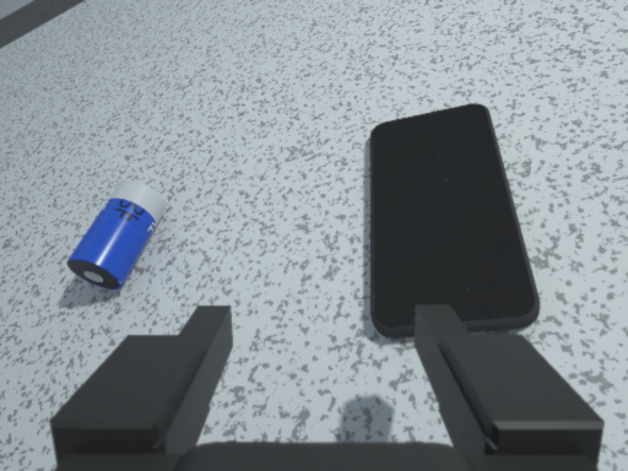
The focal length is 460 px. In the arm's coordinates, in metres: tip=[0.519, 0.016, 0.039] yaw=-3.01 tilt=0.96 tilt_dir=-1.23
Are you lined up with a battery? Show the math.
Battery: pixel (118, 236)
Going straight down, the gripper lands at: (357, 377)
Gap right in the picture ≈ -0.131 m
Gap up in the picture ≈ 0.092 m
Picture right, in the arm's axes = (cos(yaw), sin(yaw)) = (cos(-3.01), sin(-3.01)) = (-0.991, -0.131)
Picture up, in the arm's axes = (-sin(yaw), cos(yaw)) = (0.131, -0.991)
Move = gap right × picture right + gap up × picture up = -0.131 × (-0.991, -0.131) + 0.092 × (0.131, -0.991) = (0.142, -0.074) m
Goal = tip + move = (0.519, 0.016) + (0.142, -0.074) = (0.661, -0.058) m
Distance to move = √(0.142² + (-0.074)²) = 0.160 m
Lined up (within 0.02 m)? 0.160 ≥ 0.02, so no
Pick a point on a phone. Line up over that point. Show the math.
Phone: pixel (445, 225)
Going straight down, the gripper lands at: (357, 377)
Gap right in the picture ≈ 0.049 m
Gap up in the picture ≈ 0.067 m
Picture right, in the arm's axes = (cos(yaw), sin(yaw)) = (cos(-3.01), sin(-3.01)) = (-0.991, -0.131)
Picture up, in the arm's axes = (-sin(yaw), cos(yaw)) = (0.131, -0.991)
Move = gap right × picture right + gap up × picture up = 0.049 × (-0.991, -0.131) + 0.067 × (0.131, -0.991) = (-0.040, -0.073) m
Goal = tip + move = (0.519, 0.016) + (-0.040, -0.073) = (0.479, -0.057) m
Distance to move = √((-0.040)² + (-0.073)²) = 0.083 m
Lined up already (within 0.02 m)? 0.083 ≥ 0.02, so no
